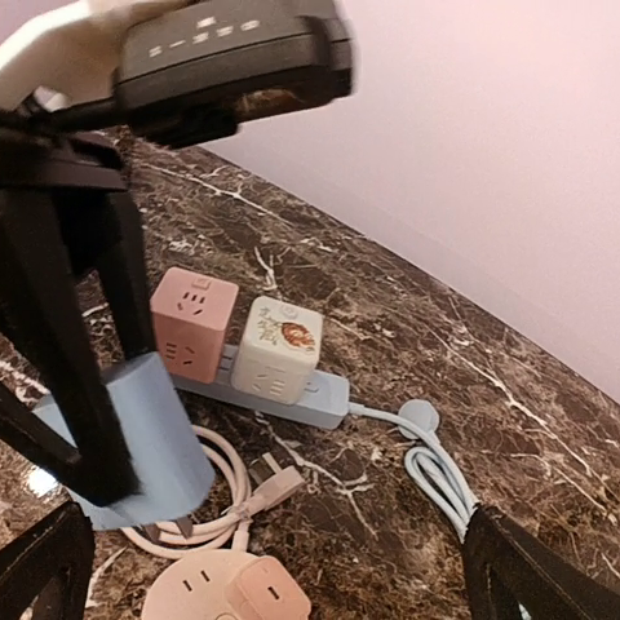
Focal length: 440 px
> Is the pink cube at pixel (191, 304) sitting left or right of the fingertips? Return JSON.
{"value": "left"}
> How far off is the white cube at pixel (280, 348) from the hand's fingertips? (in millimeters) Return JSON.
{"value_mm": 219}
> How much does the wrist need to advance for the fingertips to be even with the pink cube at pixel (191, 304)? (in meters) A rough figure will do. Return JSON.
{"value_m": 0.23}
